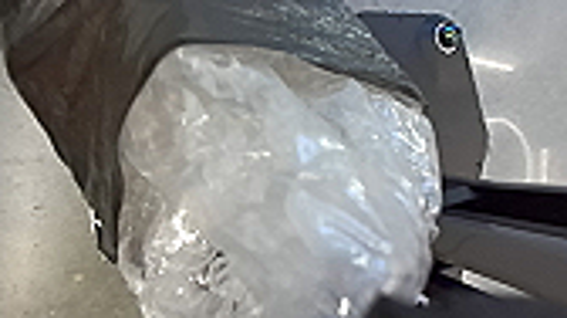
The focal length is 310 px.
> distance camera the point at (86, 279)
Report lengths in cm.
It's 66.2 centimeters away.
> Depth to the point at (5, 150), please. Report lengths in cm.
62.3 centimeters from the camera.
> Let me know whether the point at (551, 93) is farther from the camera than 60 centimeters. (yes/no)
yes
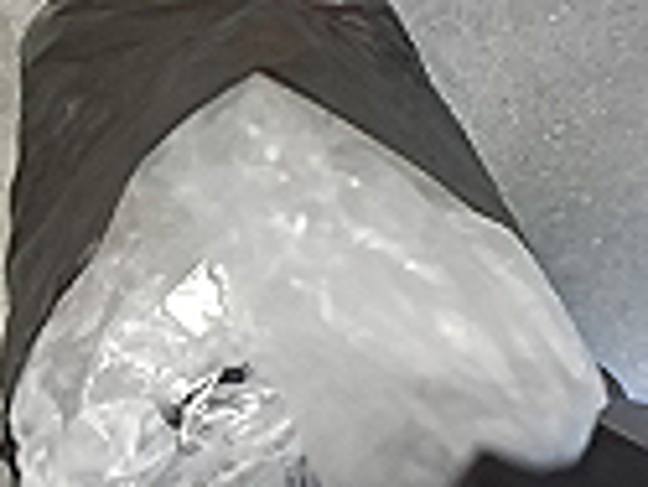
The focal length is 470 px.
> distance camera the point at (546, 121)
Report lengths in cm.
It's 65.7 centimeters away.
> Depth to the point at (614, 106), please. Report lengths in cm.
69.9 centimeters from the camera.
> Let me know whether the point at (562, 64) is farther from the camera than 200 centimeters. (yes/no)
no
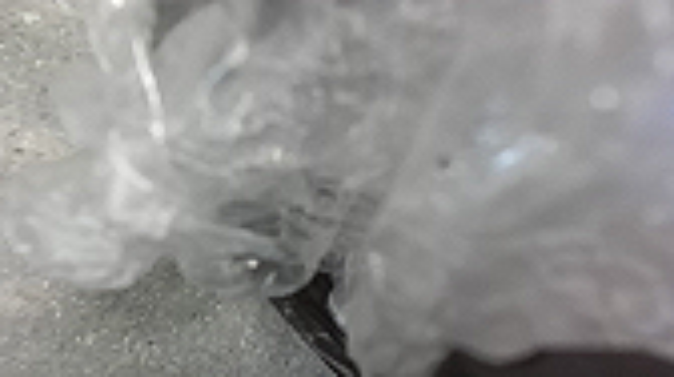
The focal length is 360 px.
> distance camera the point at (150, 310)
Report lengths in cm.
It's 29.3 centimeters away.
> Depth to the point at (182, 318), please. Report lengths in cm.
30.1 centimeters from the camera.
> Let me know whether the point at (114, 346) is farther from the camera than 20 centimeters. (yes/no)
yes
